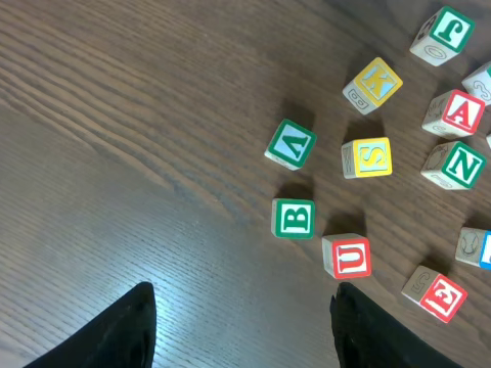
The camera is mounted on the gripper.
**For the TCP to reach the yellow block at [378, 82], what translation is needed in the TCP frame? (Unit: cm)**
11.0 centimeters right; 2.9 centimeters up; 20.3 centimeters forward.

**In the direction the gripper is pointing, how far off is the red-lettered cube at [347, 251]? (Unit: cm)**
14.0 centimeters.

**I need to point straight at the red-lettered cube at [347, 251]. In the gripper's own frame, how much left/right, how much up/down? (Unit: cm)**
8.3 centimeters right; 9.0 centimeters down.

